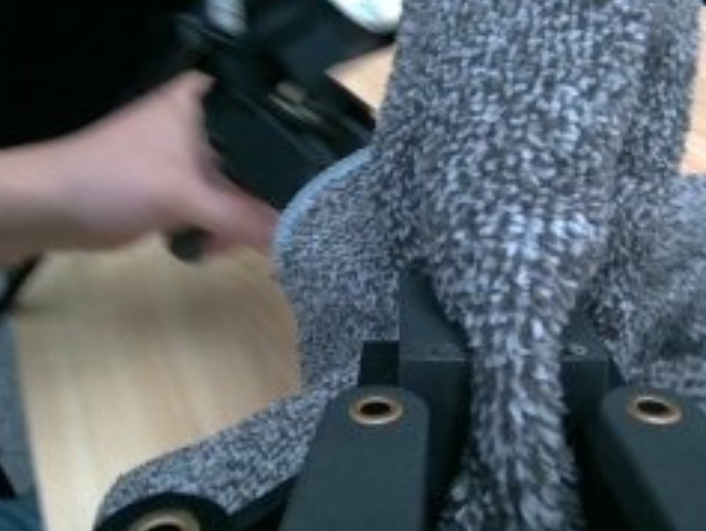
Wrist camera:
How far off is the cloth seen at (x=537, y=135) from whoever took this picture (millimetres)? around 86 millimetres
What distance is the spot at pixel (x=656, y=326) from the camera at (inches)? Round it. around 4 inches
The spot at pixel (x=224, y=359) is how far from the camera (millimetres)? around 364 millimetres
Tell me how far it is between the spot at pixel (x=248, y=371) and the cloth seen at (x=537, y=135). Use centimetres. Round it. around 29 centimetres
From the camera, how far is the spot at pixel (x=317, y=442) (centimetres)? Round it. around 7 centimetres
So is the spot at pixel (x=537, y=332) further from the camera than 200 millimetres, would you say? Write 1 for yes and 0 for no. 0
